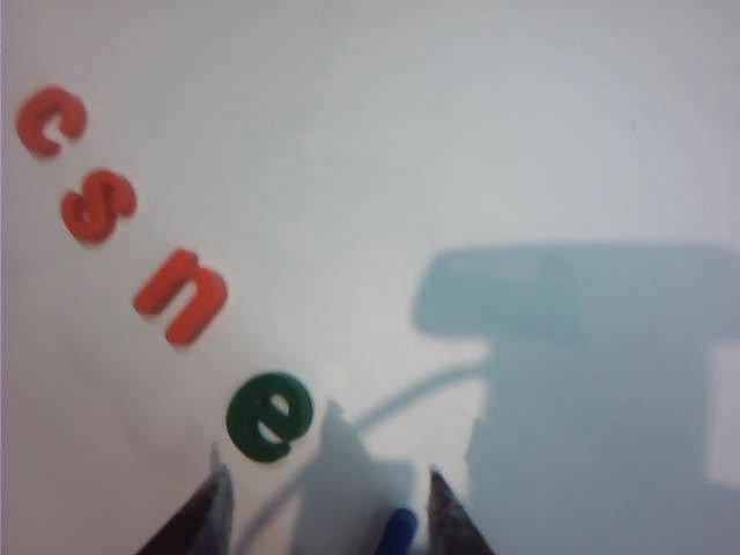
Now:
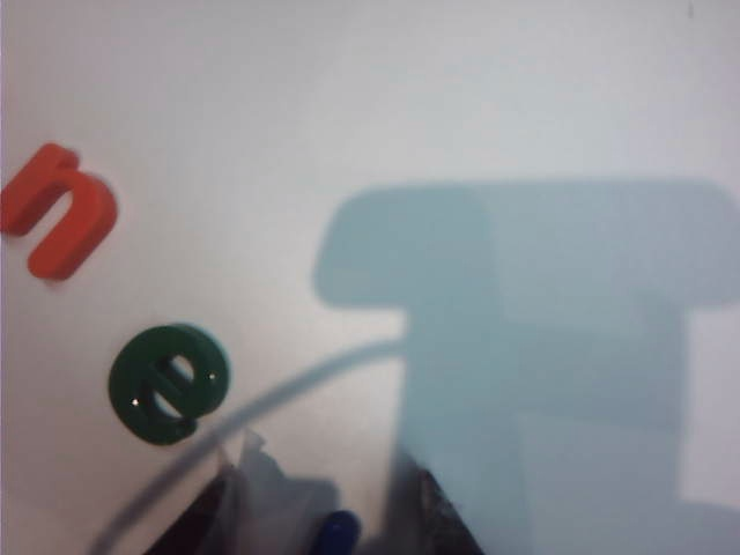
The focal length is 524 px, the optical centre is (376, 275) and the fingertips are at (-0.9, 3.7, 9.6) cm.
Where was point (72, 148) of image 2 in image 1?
[193, 250]
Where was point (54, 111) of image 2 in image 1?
[179, 224]
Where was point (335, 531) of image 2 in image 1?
[400, 524]
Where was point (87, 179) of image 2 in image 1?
[206, 271]
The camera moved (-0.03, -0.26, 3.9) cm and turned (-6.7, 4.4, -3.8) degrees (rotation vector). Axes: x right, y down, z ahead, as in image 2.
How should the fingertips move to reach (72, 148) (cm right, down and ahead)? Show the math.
Same point in image 1: (193, 250)
Lens distortion: small
With the camera's turn undone = (193, 250) rotated by (6.7, -4.4, 3.8) degrees = (148, 172)
Disparity in x = 148 - 72 = 76 px
Pixels from centre = 148 - 376 = -228 px
Depth = (focal length * move right - pixels from centre * move ahead) / disparity = (524 * (-0.03) - (-228) * 3.9) / 76 = (-15.72 - (-889.2)) / 76 = 873.48 / 76 = 11.5 cm
Right of the camera = (x - centre x) * depth / focal length = (72 - 376) * 11.5 / 524 = -6.7 cm
Down from the camera = (y - centre y) * depth / focal length = (148 - 275) * 11.5 / 524 = -2.8 cm
Offset = (right, down, depth) - fingertips = (-6.7, -2.8, 11.5) - (-0.9, 3.7, 9.6) = (-5.8, -6.5, 1.9) cm
Would the fingertips close on that exact spot? no
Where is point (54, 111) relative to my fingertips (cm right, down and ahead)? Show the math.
Same point in image 1: (179, 224)
Lens distortion: small
With the camera's turn undone = (179, 224) rotated by (6.7, -4.4, 3.8) degrees = (133, 143)
Disparity in x = 133 - 54 = 79 px
Pixels from centre = 133 - 376 = -243 px
Depth = (focal length * move right - pixels from centre * move ahead) / disparity = (524 * (-0.03) - (-243) * 3.9) / 79 = (-15.72 - (-947.7)) / 79 = 931.98 / 79 = 11.8 cm
Right of the camera = (x - centre x) * depth / focal length = (54 - 376) * 11.8 / 524 = -7.3 cm
Down from the camera = (y - centre y) * depth / focal length = (111 - 275) * 11.8 / 524 = -3.7 cm
Offset = (right, down, depth) - fingertips = (-7.3, -3.7, 11.8) - (-0.9, 3.7, 9.6) = (-6.4, -7.4, 2.2) cm
Would the fingertips close on that exact spot? no
